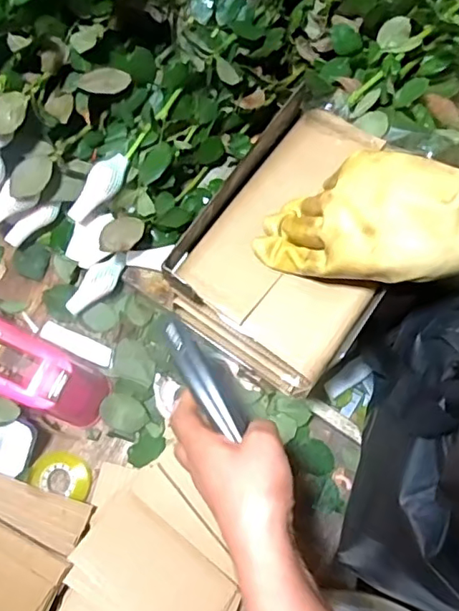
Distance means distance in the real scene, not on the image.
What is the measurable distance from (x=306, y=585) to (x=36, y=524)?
0.288m

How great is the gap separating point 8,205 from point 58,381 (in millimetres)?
202

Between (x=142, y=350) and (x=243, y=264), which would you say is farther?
(x=142, y=350)

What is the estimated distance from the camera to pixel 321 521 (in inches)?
21.49

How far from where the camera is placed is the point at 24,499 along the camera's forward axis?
51.2cm

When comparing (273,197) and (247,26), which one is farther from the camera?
(247,26)

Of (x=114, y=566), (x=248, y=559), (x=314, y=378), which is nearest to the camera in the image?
(x=248, y=559)

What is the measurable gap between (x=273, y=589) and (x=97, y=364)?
31.8 centimetres

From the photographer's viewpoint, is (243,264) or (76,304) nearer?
(243,264)

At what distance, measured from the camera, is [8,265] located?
0.607 meters

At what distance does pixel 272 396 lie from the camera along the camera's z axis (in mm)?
567

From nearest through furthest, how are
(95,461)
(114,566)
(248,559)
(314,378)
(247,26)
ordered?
1. (248,559)
2. (314,378)
3. (114,566)
4. (95,461)
5. (247,26)

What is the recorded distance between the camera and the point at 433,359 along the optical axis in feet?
1.399

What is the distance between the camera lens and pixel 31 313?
1.939 feet

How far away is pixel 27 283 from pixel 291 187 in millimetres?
316

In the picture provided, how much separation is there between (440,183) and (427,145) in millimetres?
110

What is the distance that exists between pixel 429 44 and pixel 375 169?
24.2 centimetres

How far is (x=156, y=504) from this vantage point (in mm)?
523

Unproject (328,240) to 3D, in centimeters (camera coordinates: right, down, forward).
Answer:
(7.2, -4.8, 39.9)

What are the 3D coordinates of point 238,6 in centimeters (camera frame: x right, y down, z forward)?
(1.0, -33.2, 61.6)

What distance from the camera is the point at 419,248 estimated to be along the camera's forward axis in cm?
37.1

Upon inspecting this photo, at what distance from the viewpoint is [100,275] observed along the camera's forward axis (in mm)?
569

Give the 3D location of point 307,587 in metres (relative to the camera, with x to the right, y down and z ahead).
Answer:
(0.047, 0.170, 0.325)
